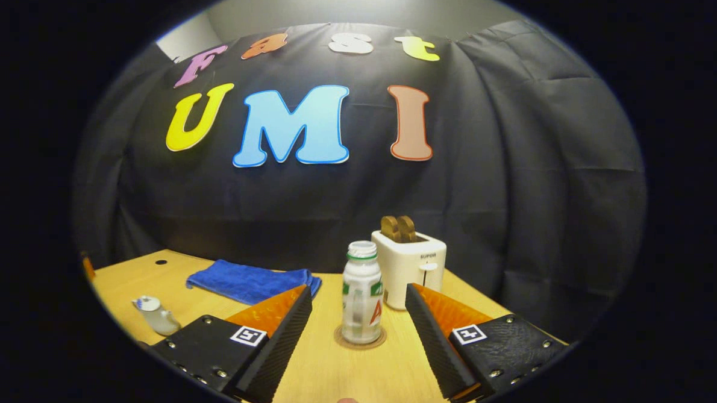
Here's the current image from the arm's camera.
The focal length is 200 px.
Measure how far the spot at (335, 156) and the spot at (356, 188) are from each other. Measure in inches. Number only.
4.4
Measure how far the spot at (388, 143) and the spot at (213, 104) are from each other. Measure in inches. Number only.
25.2
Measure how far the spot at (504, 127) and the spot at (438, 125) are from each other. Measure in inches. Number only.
10.0
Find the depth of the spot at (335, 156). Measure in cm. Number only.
50.1
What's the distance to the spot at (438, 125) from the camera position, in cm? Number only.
53.9
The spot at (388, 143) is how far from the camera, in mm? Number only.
522
